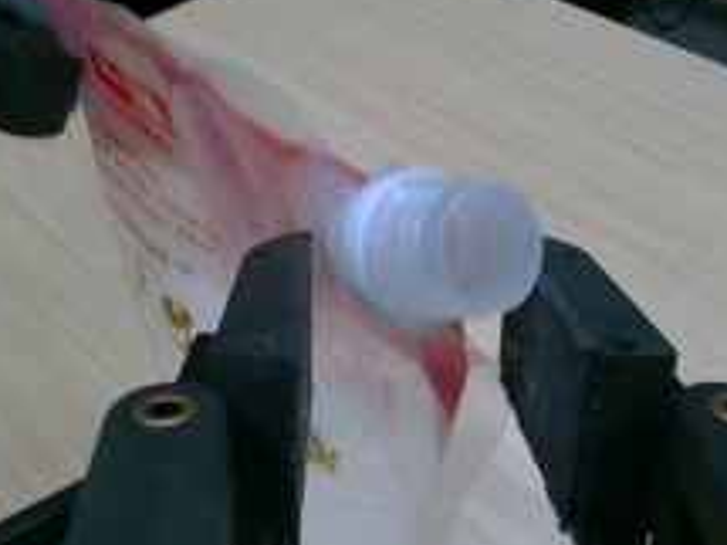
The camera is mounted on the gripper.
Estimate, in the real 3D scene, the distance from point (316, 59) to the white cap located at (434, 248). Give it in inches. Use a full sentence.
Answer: Between point (316, 59) and the white cap located at (434, 248), the distance is 16.5in.
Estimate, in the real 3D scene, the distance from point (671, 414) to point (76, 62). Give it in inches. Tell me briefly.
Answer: Between point (671, 414) and point (76, 62), the distance is 5.6in.
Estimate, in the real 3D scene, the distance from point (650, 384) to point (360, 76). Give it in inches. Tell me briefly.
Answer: Between point (650, 384) and point (360, 76), the distance is 16.0in.
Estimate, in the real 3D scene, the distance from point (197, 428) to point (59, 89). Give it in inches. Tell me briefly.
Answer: Between point (197, 428) and point (59, 89), the distance is 4.9in.
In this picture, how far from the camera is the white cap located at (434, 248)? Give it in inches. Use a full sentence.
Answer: Relative to the camera, the white cap located at (434, 248) sits at a depth of 2.9in.
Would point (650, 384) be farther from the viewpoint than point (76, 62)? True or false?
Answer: false
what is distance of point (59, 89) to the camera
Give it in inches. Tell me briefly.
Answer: The scene depth at point (59, 89) is 6.4in.
